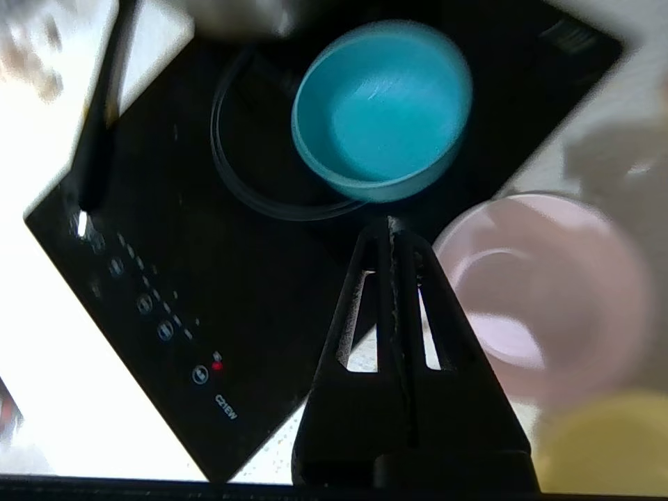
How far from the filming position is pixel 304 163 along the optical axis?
35.7 centimetres

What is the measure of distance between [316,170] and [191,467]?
0.23 metres

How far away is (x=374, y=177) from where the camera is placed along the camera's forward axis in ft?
1.07

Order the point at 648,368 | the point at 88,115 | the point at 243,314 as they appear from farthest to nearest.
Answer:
the point at 88,115, the point at 243,314, the point at 648,368

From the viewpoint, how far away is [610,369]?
0.885ft

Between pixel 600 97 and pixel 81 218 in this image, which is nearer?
pixel 600 97

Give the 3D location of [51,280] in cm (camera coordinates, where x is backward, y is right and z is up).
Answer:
(-40.0, -24.7, -2.6)

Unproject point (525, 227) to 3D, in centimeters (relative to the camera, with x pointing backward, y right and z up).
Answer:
(-28.8, 12.4, 1.5)

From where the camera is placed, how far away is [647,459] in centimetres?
25.0

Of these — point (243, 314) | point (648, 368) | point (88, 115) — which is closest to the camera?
point (648, 368)

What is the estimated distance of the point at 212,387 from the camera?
335 mm

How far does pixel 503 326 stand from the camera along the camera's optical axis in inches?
11.47

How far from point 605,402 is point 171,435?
11.56 inches

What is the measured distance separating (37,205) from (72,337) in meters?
0.13

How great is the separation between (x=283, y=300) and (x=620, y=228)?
234 millimetres

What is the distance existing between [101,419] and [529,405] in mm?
318

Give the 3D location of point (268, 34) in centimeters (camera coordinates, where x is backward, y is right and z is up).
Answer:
(-38.0, -5.5, 18.0)

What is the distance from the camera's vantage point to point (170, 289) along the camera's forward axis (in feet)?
1.19

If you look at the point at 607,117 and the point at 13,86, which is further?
the point at 13,86

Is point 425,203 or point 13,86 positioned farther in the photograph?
point 13,86

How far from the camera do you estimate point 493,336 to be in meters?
0.29

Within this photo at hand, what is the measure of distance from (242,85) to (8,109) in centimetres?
26.5

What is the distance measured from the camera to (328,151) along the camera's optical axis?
0.33 metres
